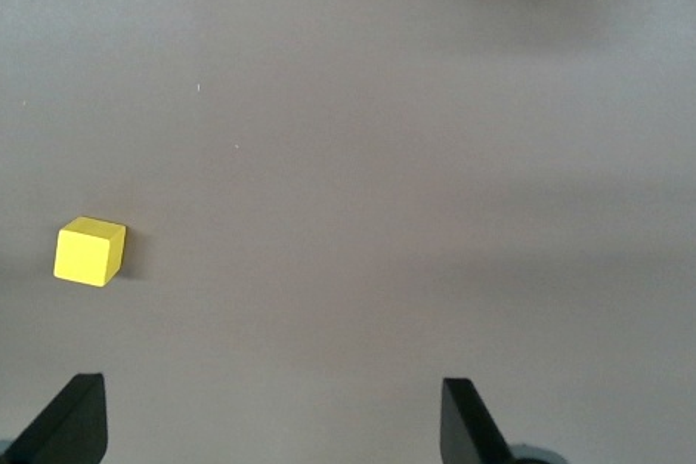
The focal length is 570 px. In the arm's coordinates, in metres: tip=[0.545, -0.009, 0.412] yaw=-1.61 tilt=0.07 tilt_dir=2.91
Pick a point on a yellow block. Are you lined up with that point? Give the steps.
Yellow block: pixel (92, 244)
Going straight down, the gripper lands at: (307, 166)
Offset right in the picture: about -0.204 m
Offset up in the picture: about -0.065 m
Picture right, in the arm's axes = (cos(yaw), sin(yaw)) = (cos(-1.61), sin(-1.61)) = (-0.039, -0.999)
Picture up, in the arm's axes = (-sin(yaw), cos(yaw)) = (0.999, -0.039)
Move = offset right * picture right + offset up * picture up = -0.204 * (-0.039, -0.999) + (-0.065) * (0.999, -0.039) = (-0.057, 0.206) m
New position = tip + move = (0.545, -0.009) + (-0.057, 0.206) = (0.488, 0.197) m
Length of the move = sqrt((-0.057)^2 + 0.206^2) = 0.214 m
Lined up (within 0.02 m)? 0.214 >= 0.02, so no
